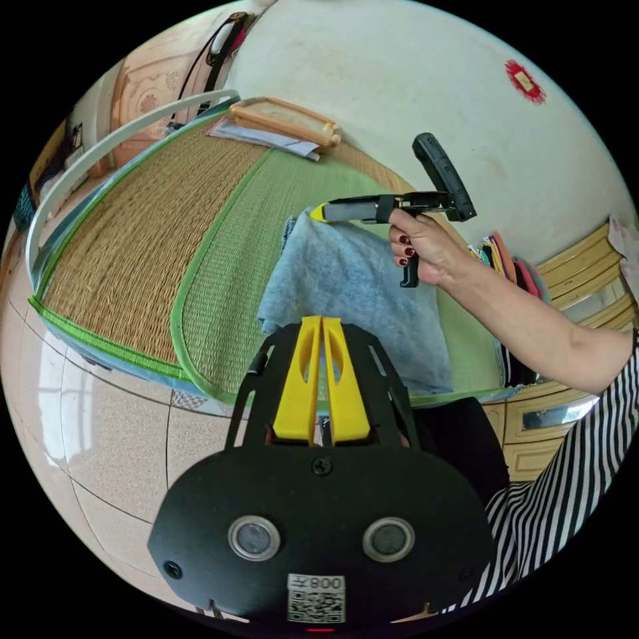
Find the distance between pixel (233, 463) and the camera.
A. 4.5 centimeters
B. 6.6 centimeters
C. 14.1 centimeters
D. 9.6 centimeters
A. 4.5 centimeters
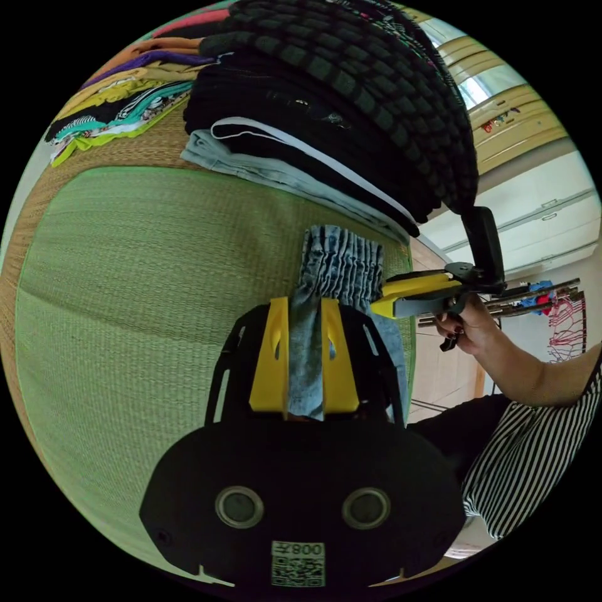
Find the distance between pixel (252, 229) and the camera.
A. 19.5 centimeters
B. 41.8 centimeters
A. 19.5 centimeters
